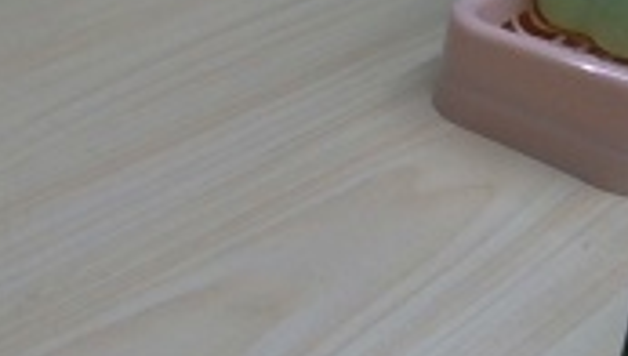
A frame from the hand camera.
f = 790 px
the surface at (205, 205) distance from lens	239 mm
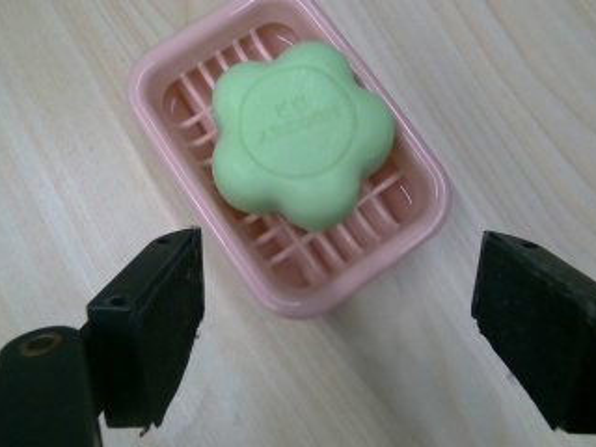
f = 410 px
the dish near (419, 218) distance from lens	145 mm
